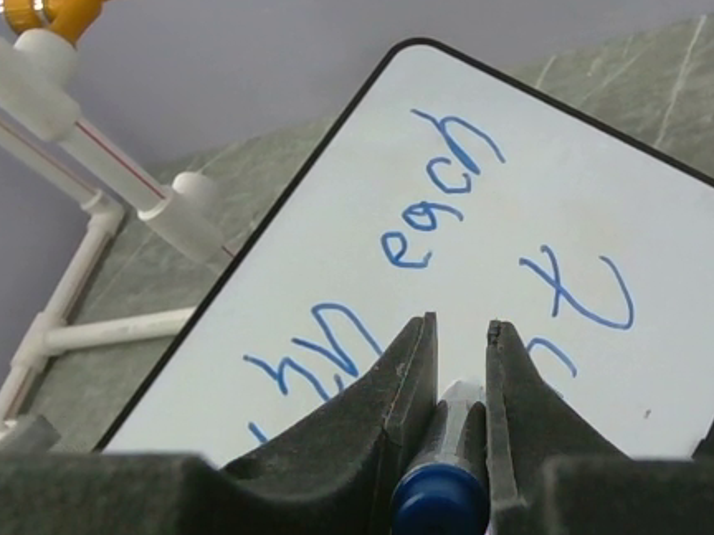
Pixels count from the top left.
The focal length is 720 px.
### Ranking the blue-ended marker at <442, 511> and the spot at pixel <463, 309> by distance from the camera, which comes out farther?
spot at pixel <463, 309>

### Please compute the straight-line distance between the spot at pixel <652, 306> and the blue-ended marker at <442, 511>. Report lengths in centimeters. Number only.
36.1

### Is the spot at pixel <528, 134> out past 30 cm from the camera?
yes

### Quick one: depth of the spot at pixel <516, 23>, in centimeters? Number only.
68.0

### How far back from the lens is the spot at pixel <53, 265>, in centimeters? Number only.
100.2

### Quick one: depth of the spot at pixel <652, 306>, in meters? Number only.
0.405

